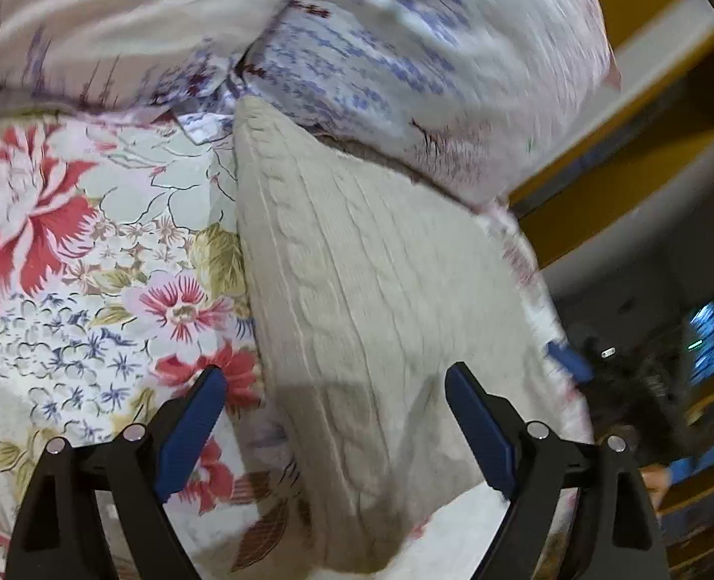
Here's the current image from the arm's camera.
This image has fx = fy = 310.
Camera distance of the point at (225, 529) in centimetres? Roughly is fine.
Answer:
about 9 cm
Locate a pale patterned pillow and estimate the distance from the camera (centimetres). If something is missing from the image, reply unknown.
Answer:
(389, 58), 20 cm
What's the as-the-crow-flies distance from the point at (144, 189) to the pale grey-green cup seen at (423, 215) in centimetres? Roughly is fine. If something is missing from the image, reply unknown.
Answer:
unknown
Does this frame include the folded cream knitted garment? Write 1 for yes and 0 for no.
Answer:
1
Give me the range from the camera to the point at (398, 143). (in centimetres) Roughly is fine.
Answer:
about 28 cm
